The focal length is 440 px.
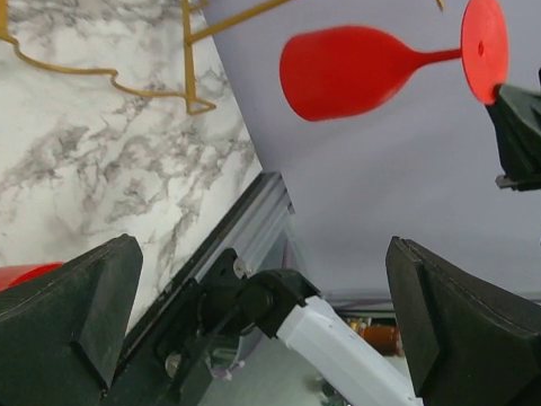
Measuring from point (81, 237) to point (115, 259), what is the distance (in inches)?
13.85

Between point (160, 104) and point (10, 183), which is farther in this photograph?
point (160, 104)

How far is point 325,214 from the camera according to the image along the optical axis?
0.826 m

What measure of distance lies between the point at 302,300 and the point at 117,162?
26.0cm

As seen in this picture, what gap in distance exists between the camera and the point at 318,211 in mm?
829

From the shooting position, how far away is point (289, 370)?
789 mm

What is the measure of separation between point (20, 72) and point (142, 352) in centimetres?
31.2

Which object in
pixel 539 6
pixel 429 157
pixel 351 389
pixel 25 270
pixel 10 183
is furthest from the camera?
pixel 429 157

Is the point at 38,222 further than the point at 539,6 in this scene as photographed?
No

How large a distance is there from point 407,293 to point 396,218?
0.671 metres

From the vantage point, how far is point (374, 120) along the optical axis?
0.689 metres

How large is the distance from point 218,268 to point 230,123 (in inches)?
9.12

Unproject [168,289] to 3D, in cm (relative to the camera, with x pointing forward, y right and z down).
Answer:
(55.0, -12.5, 10.6)

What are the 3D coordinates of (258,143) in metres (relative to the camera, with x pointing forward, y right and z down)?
(0.794, -0.021, -0.106)

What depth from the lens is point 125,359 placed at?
0.482m

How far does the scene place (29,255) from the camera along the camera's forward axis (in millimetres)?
399

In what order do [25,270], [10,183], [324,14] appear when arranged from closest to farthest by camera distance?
[25,270], [10,183], [324,14]

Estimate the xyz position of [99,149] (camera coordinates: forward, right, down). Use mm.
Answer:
(475, -183, -57)

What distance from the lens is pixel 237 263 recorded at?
2.197 feet

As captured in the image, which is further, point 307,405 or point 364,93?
point 307,405

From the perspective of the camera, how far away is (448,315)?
0.313ft

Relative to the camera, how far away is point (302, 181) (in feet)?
2.644

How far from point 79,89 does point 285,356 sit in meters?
0.553
